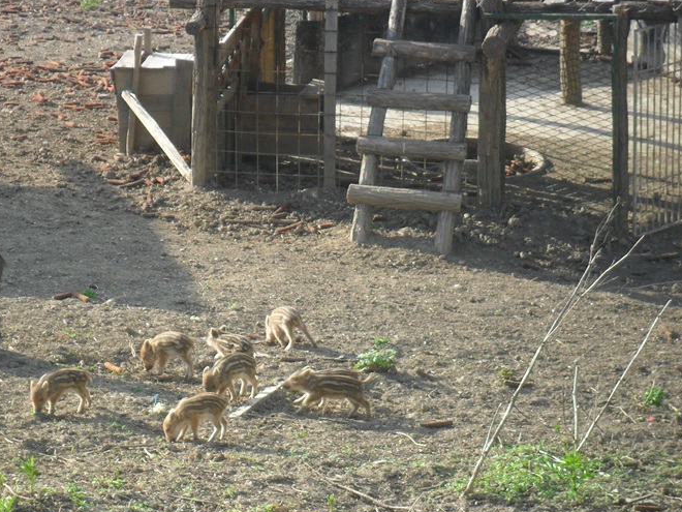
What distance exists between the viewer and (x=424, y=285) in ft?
69.7

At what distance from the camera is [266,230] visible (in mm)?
24126

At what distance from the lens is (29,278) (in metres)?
20.9

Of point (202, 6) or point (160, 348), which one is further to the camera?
point (202, 6)

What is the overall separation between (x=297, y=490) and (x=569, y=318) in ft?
23.6

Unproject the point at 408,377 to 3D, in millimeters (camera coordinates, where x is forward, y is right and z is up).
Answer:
(17030, 473, -845)

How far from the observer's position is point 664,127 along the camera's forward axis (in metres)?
31.4

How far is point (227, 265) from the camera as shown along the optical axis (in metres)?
22.1

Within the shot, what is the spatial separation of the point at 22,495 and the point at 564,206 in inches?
529

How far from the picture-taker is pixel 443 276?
21790 millimetres

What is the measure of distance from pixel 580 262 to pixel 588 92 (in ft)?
41.4

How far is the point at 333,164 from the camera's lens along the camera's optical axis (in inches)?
997

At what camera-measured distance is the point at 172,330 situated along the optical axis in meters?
18.4

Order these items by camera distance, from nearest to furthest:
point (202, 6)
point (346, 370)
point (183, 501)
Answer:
point (183, 501) → point (346, 370) → point (202, 6)

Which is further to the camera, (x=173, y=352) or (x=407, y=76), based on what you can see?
(x=407, y=76)

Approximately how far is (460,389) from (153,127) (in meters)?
11.1

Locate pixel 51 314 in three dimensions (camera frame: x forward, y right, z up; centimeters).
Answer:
(1919, -229, -46)

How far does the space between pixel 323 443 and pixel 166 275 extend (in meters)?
6.99

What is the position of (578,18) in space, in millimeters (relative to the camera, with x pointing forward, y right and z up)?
(22289, 2158, 2162)

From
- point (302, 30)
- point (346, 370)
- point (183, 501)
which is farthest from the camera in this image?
point (302, 30)

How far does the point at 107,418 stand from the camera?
1526 centimetres

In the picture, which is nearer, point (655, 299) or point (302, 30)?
point (655, 299)

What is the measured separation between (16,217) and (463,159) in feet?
15.2
